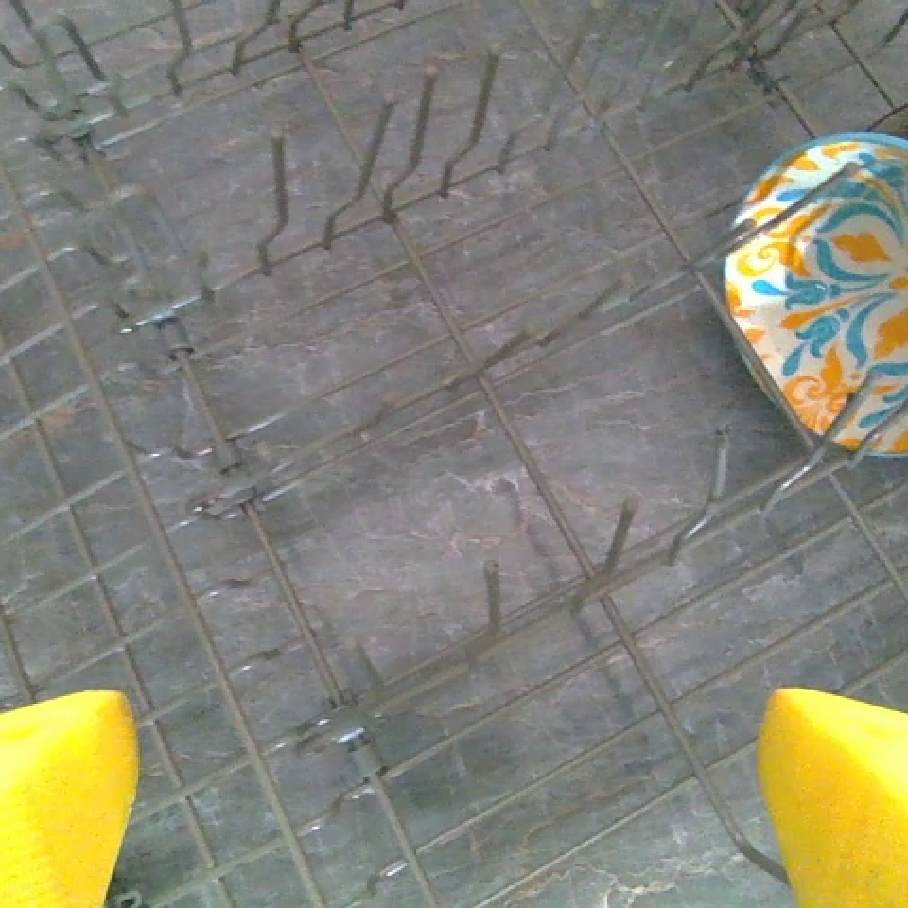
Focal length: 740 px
> Based on this camera view, which vertical direction (up or down) moves the gripper away from the dish rack at x=286, y=190?
[A] up
[B] down
B
> Toward which side of the frame must the dish rack at x=286, y=190 be moved to get to the orange-and-teal bowl at x=884, y=292? Choose left or right.
[A] left
[B] right
B
